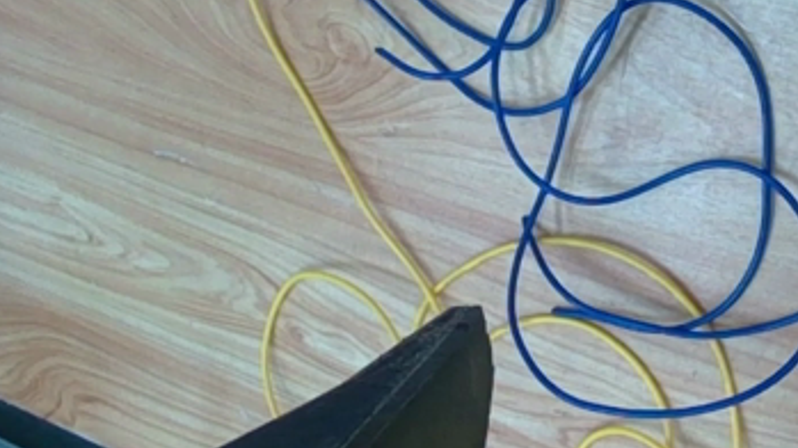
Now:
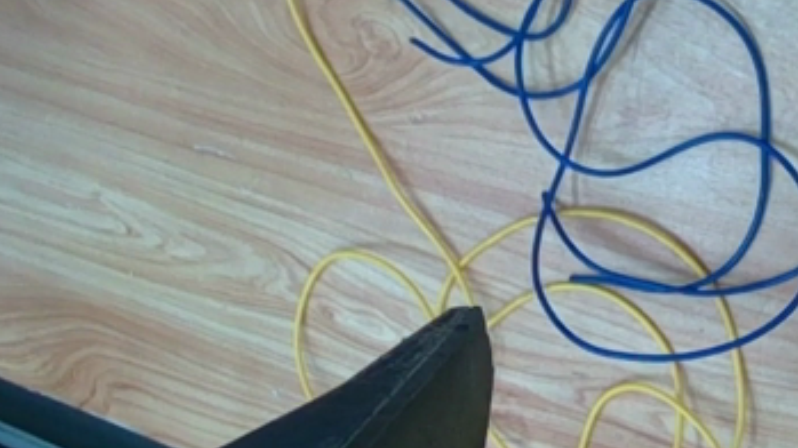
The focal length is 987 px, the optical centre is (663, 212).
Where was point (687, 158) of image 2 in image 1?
[680, 186]
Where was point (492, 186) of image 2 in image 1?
[469, 207]
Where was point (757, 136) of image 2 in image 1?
[759, 164]
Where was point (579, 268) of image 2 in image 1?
[561, 301]
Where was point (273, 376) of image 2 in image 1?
[241, 396]
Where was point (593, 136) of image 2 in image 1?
[578, 157]
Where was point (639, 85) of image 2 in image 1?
[628, 104]
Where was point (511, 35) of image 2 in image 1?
[488, 43]
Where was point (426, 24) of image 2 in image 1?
[396, 28]
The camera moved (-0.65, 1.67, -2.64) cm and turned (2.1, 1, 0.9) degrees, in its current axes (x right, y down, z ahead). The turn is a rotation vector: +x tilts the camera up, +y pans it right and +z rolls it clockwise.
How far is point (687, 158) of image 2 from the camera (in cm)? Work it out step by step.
Same point in image 1: (680, 186)
Lens distortion: small
With the camera's turn undone = (680, 186) rotated by (-2.1, -1, -0.9) degrees = (663, 222)
Disparity in y = 222 - 158 = 64 px
Pixels from centre = 222 - 212 = 10 px
Depth = (focal length · move down - pixels from centre · move ahead) / disparity = (987 · 1.67 - 10 · (-2.64)) / 64 = (1648.29 - (-26.4)) / 64 = 1674.69 / 64 = 26.2 cm
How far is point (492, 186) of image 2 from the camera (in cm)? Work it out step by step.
Same point in image 1: (469, 207)
Lens distortion: small
With the camera's turn undone = (469, 207) rotated by (-2.1, -1, -0.9) degrees = (451, 246)
Disparity in y = 246 - 186 = 60 px
Pixels from centre = 246 - 212 = 34 px
Depth = (focal length · move down - pixels from centre · move ahead) / disparity = (987 · 1.67 - 34 · (-2.64)) / 60 = (1648.29 - (-89.76)) / 60 = 1738.05 / 60 = 29.0 cm
